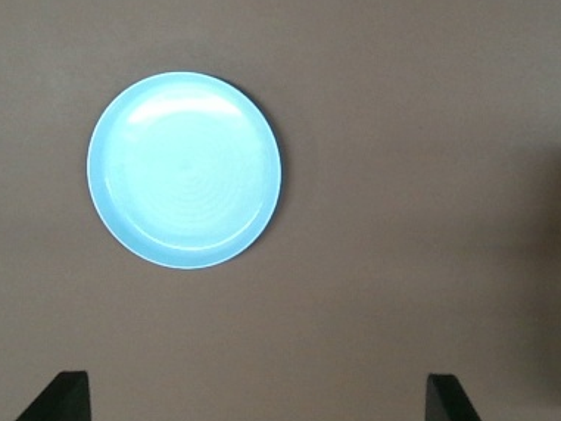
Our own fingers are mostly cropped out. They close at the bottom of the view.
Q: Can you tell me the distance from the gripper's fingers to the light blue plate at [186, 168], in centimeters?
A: 40
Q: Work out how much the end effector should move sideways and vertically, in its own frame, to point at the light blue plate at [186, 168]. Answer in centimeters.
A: left 9 and up 5
